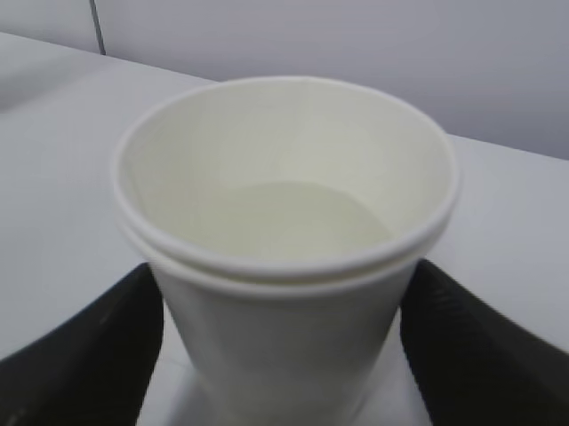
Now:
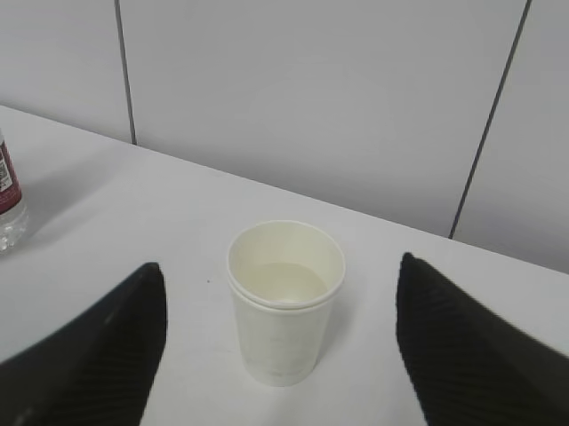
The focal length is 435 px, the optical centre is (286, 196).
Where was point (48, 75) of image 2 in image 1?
out of view
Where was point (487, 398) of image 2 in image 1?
on the gripper
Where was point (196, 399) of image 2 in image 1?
out of view
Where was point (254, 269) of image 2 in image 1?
[213, 194]
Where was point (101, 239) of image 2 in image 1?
[4, 168]
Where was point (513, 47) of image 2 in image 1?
out of view
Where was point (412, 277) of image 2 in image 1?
on the gripper
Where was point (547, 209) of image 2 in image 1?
out of view
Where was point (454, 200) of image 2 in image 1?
out of view
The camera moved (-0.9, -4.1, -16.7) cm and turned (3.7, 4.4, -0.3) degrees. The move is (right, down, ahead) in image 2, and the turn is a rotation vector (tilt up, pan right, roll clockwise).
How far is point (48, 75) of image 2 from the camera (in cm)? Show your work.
Match in image 1: out of view, so can't triangulate
Depth ≈ 57.8 cm
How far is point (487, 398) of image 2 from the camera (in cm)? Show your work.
Match in image 1: it moves with the camera, so can't triangulate
Depth ≈ 7.5 cm
